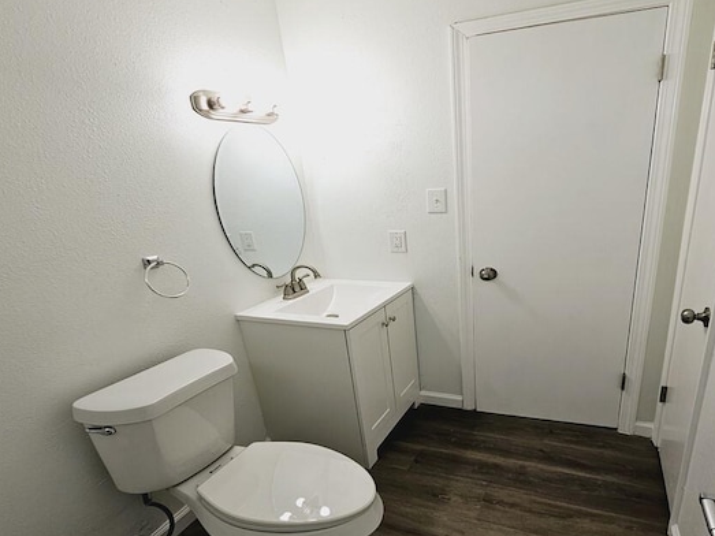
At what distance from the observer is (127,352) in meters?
1.40

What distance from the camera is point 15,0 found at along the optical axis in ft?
3.81

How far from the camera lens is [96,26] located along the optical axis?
4.36 feet

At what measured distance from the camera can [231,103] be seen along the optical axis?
174 cm

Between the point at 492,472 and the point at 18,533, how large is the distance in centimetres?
172

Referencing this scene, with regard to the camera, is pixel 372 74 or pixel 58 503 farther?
pixel 372 74

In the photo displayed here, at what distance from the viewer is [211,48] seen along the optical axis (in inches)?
66.6

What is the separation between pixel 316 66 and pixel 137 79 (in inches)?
34.3

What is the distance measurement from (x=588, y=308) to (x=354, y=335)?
3.72 ft

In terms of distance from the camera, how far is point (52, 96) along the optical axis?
1.23 meters

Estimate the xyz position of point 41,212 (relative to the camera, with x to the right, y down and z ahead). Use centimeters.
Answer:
(-93, -16, 121)

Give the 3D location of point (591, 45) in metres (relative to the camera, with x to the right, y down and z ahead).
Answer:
(0.94, -0.88, 1.49)

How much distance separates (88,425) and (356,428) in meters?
1.00

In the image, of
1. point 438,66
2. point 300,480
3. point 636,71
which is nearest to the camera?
point 300,480

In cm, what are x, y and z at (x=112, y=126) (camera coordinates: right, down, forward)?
(-81, -47, 137)

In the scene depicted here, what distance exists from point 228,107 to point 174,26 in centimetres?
32

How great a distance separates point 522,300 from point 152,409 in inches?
64.1

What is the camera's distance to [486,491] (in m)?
1.59

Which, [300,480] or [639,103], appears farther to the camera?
[639,103]

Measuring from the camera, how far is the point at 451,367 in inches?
84.3

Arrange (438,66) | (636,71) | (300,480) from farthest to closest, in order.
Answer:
1. (438,66)
2. (636,71)
3. (300,480)

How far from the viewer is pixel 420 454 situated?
1.86 m

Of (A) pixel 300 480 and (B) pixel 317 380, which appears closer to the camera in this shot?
(A) pixel 300 480
